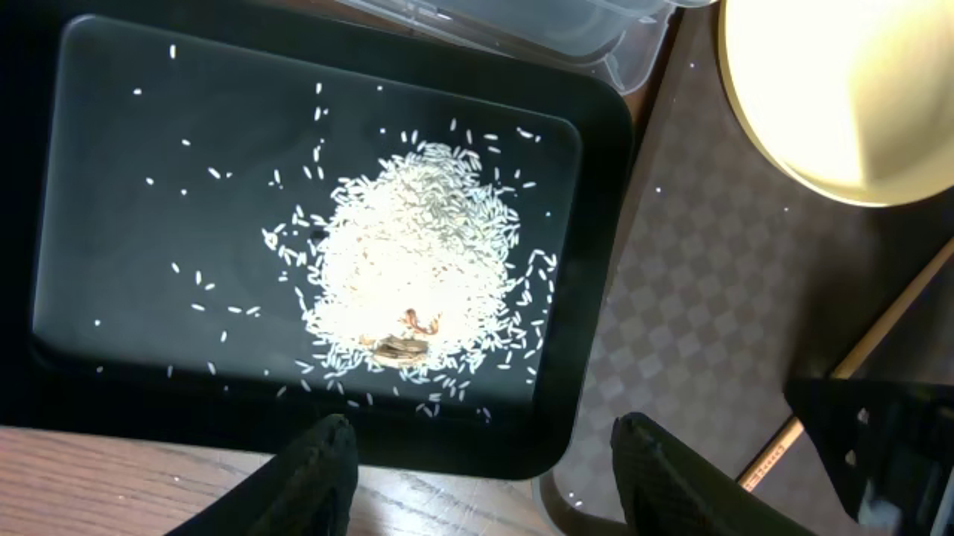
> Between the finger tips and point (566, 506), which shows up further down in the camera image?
Point (566, 506).
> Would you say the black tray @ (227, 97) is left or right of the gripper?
left
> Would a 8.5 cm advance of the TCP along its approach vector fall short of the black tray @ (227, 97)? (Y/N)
Y.
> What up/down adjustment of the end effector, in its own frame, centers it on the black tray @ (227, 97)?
4.6 cm up.
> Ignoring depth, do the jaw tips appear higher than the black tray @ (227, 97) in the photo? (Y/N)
N.
